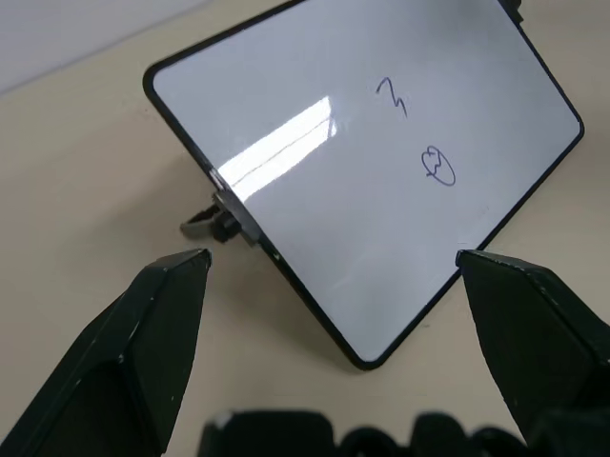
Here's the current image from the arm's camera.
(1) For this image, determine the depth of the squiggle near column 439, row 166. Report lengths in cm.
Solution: 24.3 centimeters
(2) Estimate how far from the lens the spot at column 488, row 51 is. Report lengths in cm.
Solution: 28.0 centimeters
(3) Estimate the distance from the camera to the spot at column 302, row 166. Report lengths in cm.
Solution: 20.9 centimeters
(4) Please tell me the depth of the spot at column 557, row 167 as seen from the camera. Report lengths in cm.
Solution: 29.4 centimeters
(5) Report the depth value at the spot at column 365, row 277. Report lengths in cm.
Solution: 21.1 centimeters
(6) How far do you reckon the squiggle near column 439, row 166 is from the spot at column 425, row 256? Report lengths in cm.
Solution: 6.2 centimeters
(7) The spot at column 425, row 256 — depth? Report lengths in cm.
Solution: 22.7 centimeters
